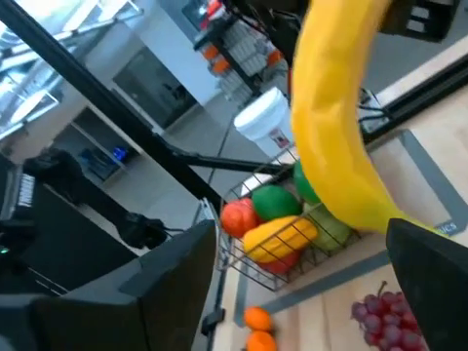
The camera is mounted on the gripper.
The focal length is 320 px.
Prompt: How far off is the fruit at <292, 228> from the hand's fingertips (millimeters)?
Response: The fruit at <292, 228> is 354 millimeters away.

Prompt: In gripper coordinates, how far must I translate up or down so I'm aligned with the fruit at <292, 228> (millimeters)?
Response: The gripper should go 174 millimeters down.

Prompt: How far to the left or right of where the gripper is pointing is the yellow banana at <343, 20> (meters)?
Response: 0.02 meters right.

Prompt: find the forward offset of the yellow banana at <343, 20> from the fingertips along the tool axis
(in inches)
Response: The yellow banana at <343, 20> is 2 inches ahead.

